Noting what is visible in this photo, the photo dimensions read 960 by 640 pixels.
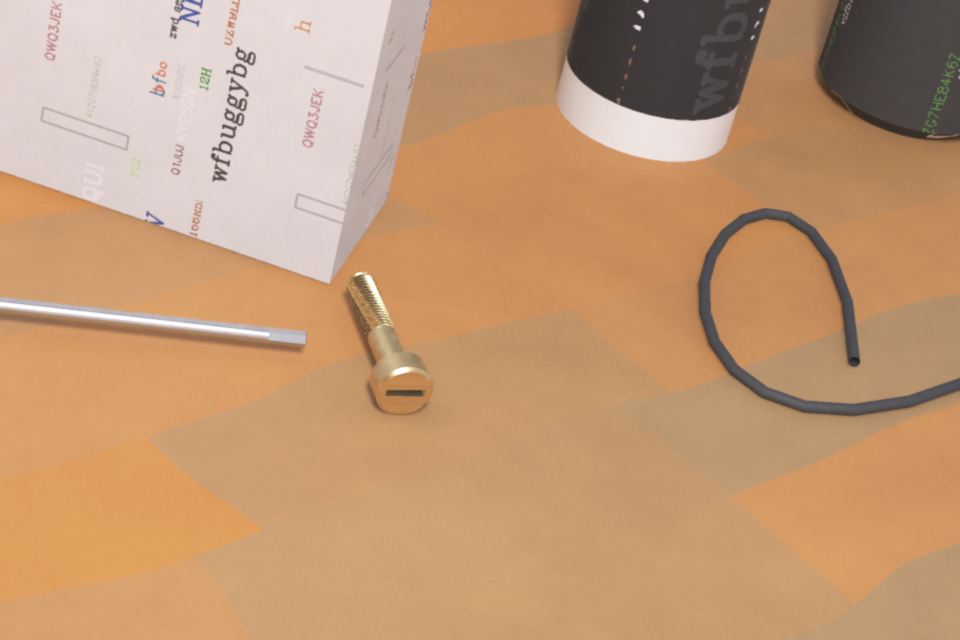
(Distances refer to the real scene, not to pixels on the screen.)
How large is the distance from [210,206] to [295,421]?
82 millimetres

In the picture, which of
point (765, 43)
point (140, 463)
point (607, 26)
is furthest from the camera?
point (765, 43)

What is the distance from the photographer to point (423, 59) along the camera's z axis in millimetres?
802

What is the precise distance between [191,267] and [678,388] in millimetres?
136

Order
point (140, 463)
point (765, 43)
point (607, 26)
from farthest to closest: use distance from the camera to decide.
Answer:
1. point (765, 43)
2. point (607, 26)
3. point (140, 463)

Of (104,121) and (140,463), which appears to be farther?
(104,121)

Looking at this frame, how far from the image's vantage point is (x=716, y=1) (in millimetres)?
750

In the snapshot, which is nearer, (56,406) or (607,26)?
(56,406)

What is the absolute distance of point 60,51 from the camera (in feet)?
2.185

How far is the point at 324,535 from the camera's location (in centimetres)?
59.0

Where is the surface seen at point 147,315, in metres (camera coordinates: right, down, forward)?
(-0.085, -0.001, 0.635)

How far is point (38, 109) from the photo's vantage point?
0.677m

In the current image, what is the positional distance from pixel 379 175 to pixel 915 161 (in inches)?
8.24

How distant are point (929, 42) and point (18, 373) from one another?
338 mm

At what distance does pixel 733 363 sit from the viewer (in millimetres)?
685

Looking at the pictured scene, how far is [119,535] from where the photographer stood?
1.882 feet

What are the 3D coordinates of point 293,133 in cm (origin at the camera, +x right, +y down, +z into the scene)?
(-4.9, -4.9, 65.9)

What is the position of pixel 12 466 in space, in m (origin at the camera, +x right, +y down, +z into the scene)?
(-0.110, 0.034, 0.586)

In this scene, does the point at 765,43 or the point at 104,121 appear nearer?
the point at 104,121

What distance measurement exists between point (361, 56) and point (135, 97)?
2.64 inches

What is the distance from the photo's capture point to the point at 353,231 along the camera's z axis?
68.8 centimetres

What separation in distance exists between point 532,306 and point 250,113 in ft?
0.319

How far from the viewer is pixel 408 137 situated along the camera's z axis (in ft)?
2.485
